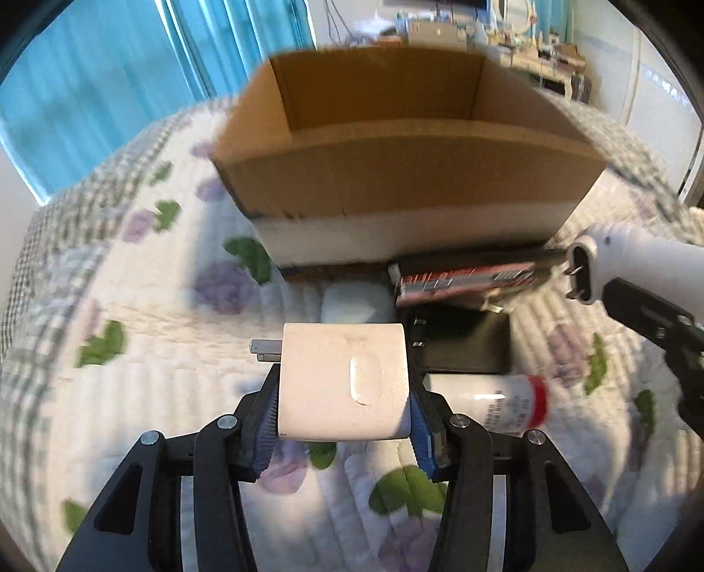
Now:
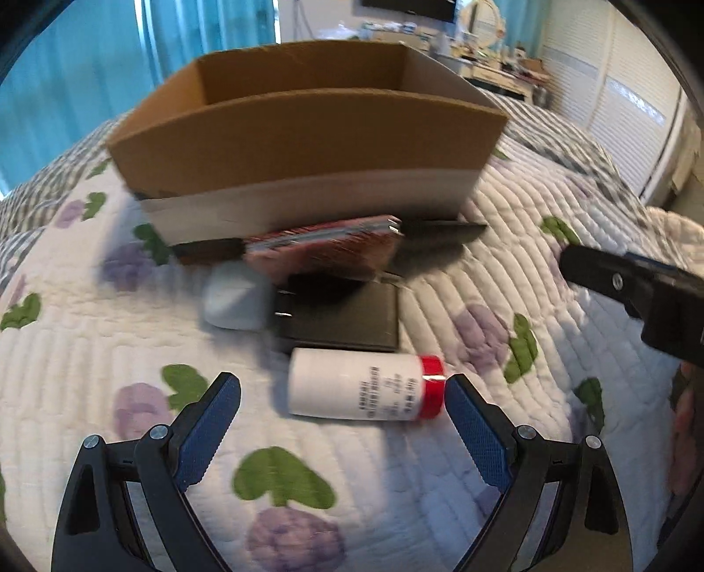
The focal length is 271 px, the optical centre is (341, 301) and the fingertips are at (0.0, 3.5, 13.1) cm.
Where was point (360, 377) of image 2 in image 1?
[488, 400]
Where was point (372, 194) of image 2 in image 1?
[478, 225]
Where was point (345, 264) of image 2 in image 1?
[465, 296]
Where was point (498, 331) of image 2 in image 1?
[581, 348]
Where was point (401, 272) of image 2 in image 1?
[503, 294]
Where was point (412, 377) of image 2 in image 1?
[527, 398]
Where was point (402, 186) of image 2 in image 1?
[508, 218]
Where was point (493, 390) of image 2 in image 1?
[576, 402]
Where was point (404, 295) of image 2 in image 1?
[511, 320]
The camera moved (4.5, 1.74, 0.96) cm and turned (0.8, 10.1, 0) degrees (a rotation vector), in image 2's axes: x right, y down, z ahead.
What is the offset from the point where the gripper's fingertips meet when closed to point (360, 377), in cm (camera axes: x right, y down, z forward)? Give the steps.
In image 1: (488, 400)
Lens distortion: too large to triangulate
Estimated depth ≈ 12.1 cm
Right of the camera = (x - centre x) · depth / focal length = (360 - 341) · 12.1 / 271 = 0.8 cm
Down from the camera = (y - centre y) · depth / focal length = (377 - 301) · 12.1 / 271 = 3.4 cm
Offset = (right, down, depth) - fingertips = (0.8, 3.4, 12.1) - (0.0, 3.5, 13.1) = (0.8, -0.1, -1.0) cm
Between the fingers? yes
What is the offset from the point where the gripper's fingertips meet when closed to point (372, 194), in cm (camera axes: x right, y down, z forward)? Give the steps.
In image 1: (478, 225)
Lens distortion: too large to triangulate
Estimated depth ≈ 14.4 cm
Right of the camera ≈ 1.7 cm
Down from the camera ≈ -6.1 cm
Offset = (right, down, depth) - fingertips = (1.7, -6.1, 14.4) - (0.0, 3.5, 13.1) = (1.7, -9.6, 1.3) cm
Between the fingers? no
